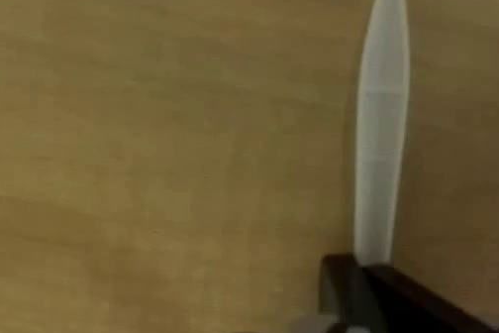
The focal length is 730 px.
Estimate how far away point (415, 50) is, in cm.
16.0
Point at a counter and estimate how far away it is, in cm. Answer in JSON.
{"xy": [155, 77], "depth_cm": 17.3}
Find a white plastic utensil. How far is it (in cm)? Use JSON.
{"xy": [381, 126], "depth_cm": 16.4}
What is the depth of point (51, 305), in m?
0.19
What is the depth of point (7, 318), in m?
0.19
